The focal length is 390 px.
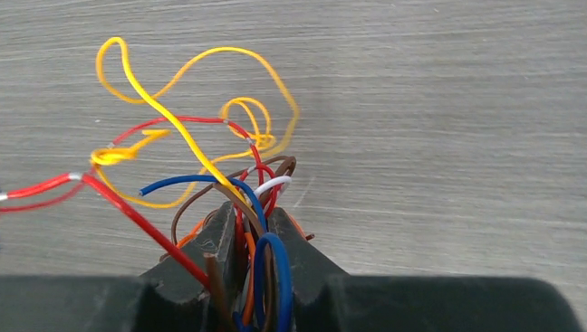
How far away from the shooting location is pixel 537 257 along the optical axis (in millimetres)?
265

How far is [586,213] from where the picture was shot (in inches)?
10.31

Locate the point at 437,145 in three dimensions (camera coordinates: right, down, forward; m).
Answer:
(0.099, -0.014, 0.280)

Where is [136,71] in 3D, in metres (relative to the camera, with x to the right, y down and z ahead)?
(-0.135, -0.081, 0.325)

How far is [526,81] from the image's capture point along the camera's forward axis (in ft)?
0.892

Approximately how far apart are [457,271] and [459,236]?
0.94 inches

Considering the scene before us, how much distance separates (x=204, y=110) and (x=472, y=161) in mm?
201

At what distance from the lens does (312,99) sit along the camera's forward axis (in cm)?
29.7

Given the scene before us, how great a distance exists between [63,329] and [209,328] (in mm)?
39

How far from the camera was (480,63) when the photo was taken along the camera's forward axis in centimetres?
27.8

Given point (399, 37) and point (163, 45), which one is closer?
point (399, 37)

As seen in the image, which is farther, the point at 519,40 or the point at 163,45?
the point at 163,45

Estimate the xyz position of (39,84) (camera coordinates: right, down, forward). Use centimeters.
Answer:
(-23.6, -7.6, 34.3)

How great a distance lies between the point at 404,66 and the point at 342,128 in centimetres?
6.1

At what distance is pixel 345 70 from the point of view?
0.964 ft

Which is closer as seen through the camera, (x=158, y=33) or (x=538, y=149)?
(x=538, y=149)

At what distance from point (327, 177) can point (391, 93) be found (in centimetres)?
7.6

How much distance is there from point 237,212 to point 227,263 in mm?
32

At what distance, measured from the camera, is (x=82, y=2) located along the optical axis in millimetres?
338

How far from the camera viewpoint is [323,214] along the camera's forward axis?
0.291 metres

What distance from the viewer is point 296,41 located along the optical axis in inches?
11.86
